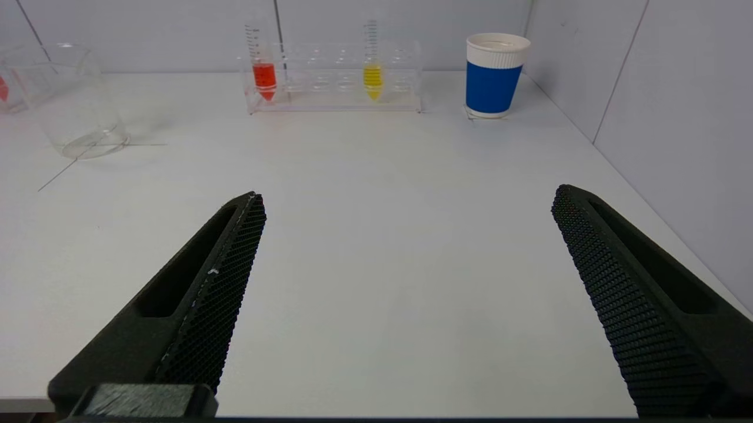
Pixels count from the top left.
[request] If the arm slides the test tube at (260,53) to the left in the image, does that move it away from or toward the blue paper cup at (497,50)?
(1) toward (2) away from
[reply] 2
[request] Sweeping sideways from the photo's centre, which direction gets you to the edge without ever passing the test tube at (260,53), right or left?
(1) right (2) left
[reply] 1
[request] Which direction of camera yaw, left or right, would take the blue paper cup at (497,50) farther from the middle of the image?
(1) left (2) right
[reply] 1
